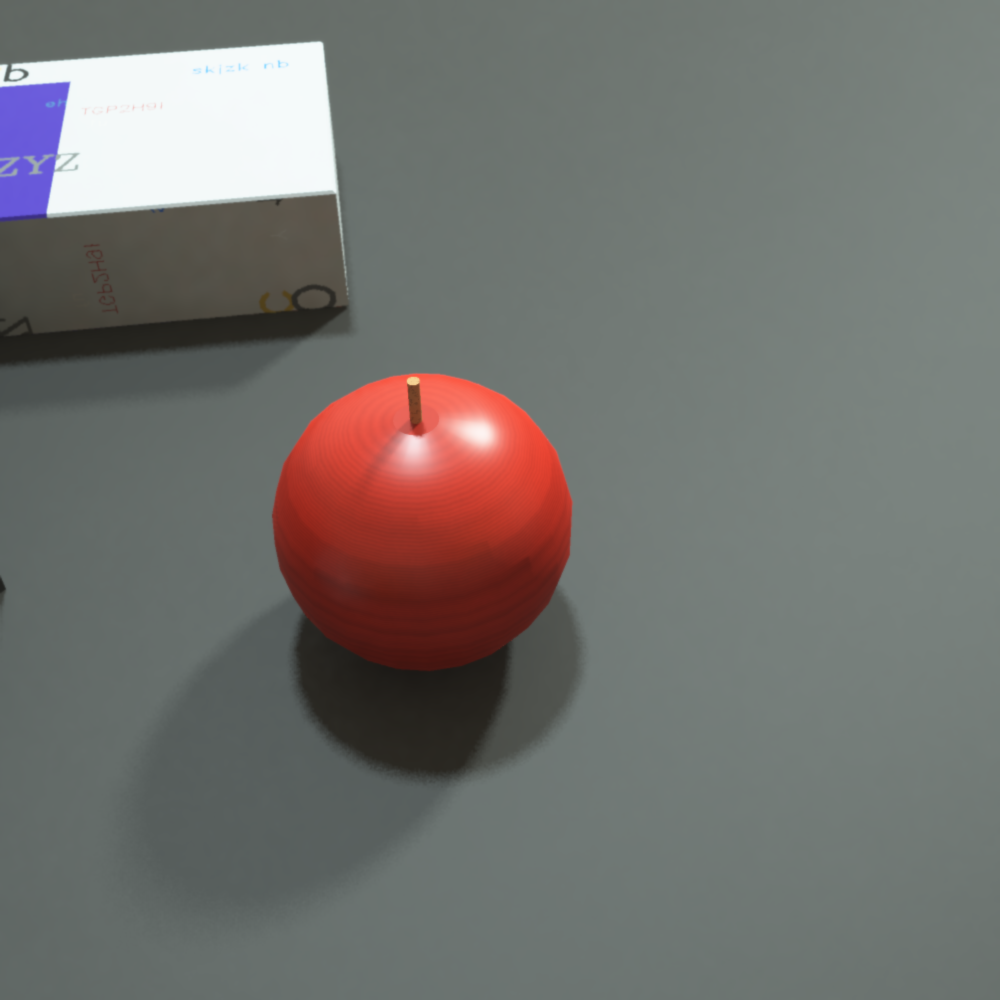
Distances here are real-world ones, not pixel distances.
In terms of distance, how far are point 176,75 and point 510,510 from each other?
220 mm

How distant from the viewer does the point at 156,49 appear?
1.629 ft

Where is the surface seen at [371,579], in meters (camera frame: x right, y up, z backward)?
(-0.025, -0.015, -0.256)

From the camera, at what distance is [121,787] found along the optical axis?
27.3 cm

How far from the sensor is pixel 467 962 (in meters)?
0.25

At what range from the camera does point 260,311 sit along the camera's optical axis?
382mm

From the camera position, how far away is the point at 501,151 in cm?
44.4

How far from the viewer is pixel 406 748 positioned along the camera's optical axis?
279 millimetres

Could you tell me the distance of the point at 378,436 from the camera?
0.26 m

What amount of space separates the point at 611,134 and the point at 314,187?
0.442 feet

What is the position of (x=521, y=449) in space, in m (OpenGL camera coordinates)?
(0.004, 0.010, -0.266)

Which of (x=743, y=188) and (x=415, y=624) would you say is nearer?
(x=415, y=624)

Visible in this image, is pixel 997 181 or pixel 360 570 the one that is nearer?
pixel 360 570

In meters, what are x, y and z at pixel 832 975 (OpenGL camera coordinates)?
(0.062, -0.088, -0.244)

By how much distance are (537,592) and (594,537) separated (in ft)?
0.18

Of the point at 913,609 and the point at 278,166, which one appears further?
the point at 278,166

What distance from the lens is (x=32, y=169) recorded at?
1.201 feet

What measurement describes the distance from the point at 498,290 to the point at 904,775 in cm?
18.7

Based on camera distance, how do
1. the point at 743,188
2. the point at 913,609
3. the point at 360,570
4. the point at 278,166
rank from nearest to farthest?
the point at 360,570, the point at 913,609, the point at 278,166, the point at 743,188

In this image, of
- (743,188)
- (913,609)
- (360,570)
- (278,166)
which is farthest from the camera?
(743,188)

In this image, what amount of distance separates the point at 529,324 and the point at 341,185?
95 mm

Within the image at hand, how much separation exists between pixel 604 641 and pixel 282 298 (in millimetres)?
149

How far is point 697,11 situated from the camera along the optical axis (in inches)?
20.25
